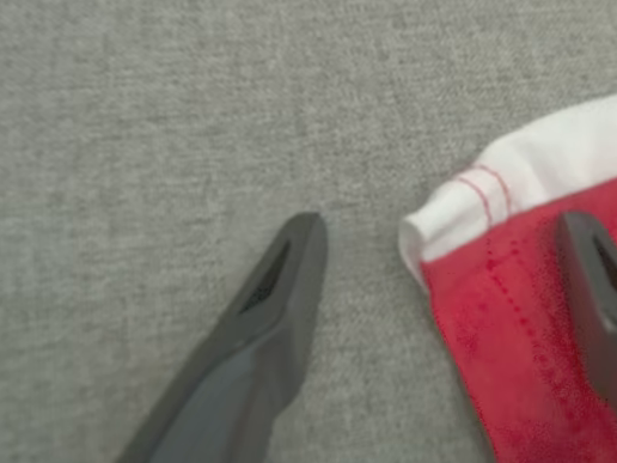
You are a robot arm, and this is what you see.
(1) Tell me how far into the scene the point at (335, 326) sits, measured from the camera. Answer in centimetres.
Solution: 9.5 cm
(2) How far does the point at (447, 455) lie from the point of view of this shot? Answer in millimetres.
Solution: 89 mm
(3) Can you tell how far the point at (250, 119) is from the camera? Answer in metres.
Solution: 0.106 m
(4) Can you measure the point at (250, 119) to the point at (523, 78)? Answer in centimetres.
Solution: 5.3 cm
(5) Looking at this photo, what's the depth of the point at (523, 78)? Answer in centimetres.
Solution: 11.0 cm
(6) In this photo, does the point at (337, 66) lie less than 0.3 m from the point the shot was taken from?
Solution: Yes
